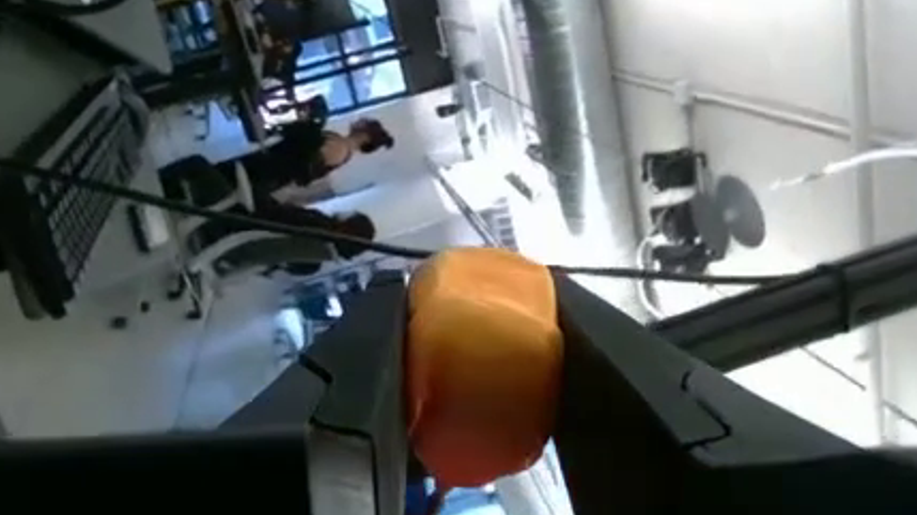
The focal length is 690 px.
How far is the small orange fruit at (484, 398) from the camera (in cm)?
9.6
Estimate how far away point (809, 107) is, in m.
2.884
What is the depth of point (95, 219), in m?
0.826
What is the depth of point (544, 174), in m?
4.725
